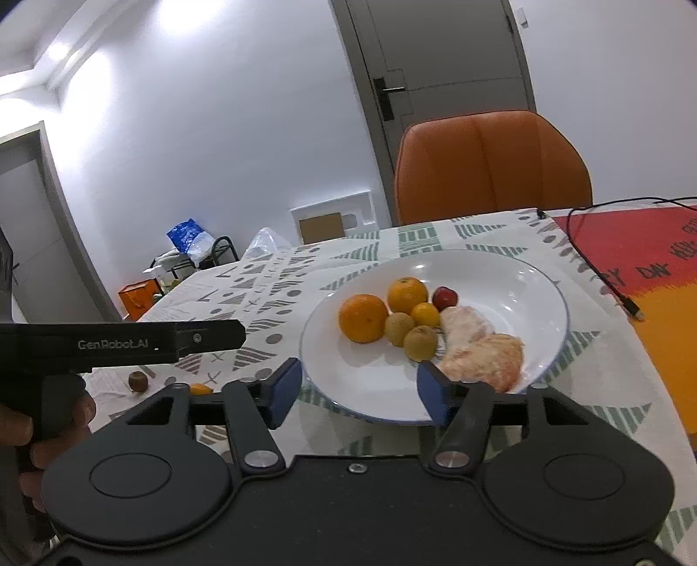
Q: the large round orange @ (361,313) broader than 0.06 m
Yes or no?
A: No.
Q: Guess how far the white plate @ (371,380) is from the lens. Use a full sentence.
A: The distance between the lens and the white plate @ (371,380) is 0.240 m.
